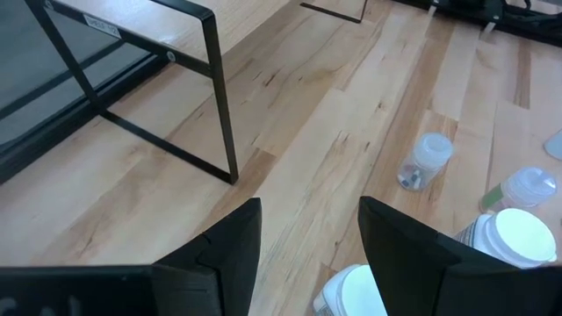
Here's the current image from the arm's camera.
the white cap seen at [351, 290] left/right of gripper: right
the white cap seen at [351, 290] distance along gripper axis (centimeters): 4
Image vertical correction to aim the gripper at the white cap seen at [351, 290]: down
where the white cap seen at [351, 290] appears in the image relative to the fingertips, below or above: below
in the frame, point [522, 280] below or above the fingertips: below
